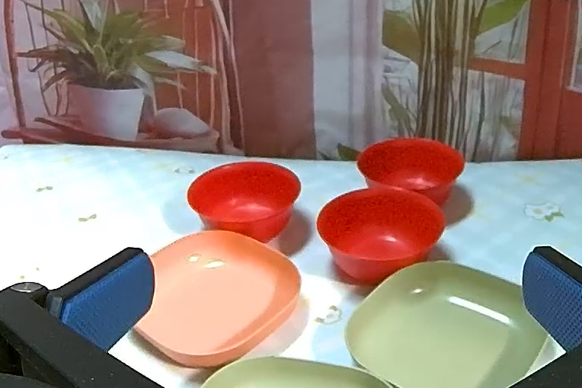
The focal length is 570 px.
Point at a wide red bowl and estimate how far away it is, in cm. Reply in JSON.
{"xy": [248, 198], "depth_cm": 61.6}
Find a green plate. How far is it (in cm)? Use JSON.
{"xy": [270, 380], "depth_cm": 38.7}
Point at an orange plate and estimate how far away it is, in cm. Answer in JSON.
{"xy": [222, 291], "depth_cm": 50.1}
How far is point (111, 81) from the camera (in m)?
0.831
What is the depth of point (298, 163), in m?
0.749
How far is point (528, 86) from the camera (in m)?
0.733
